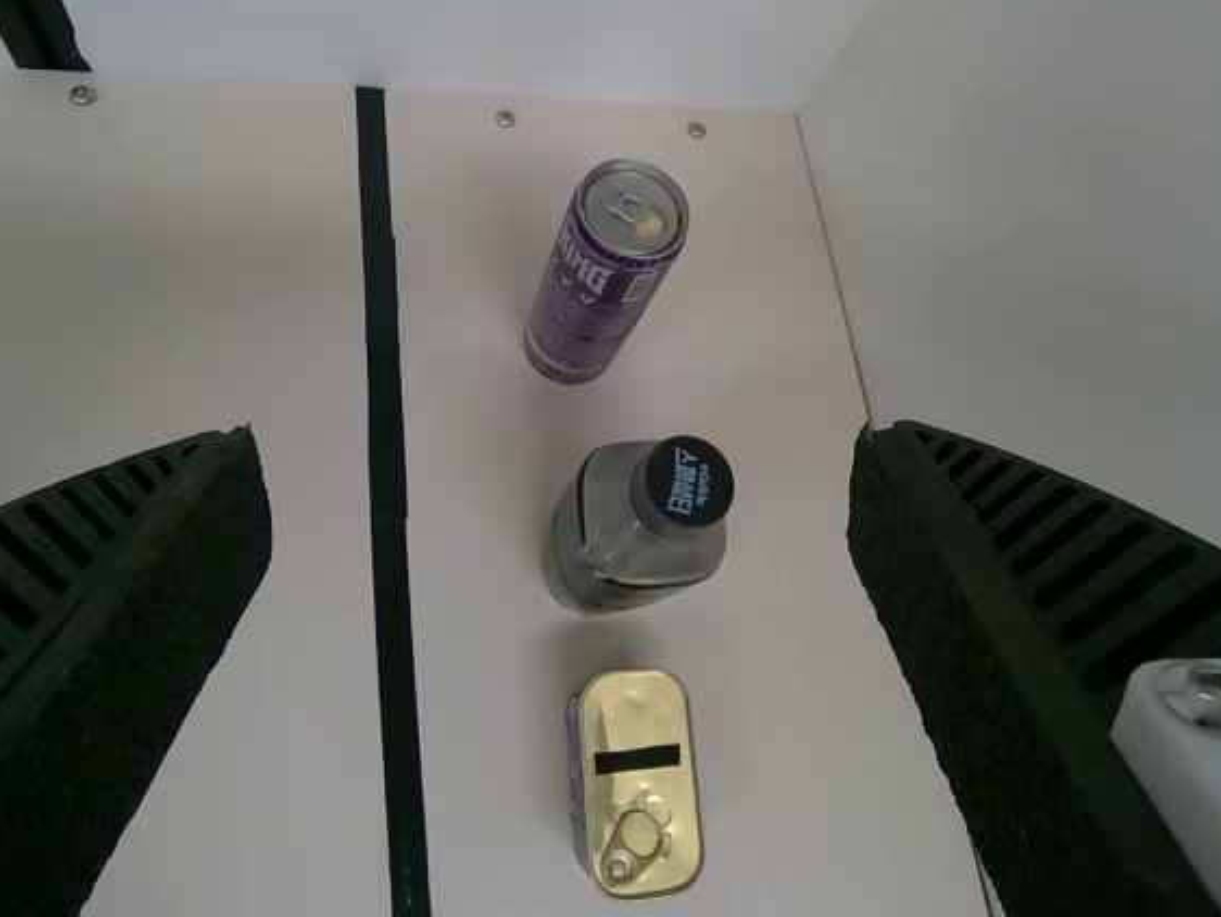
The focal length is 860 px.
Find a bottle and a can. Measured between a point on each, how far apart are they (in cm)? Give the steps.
Bottle: at (635, 537), depth ≈ 35.6 cm
Can: at (622, 237), depth ≈ 39.4 cm
Offset across the image ≈ 13.2 cm
Depth offset = 39.4 - 35.6 = 3.8 cm
Total distance = √(offset across the image² + depth offset²) = √(13.2² + 3.8²) = 13.7 cm
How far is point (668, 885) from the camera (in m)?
0.392
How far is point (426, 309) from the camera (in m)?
0.517
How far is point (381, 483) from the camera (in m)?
0.472
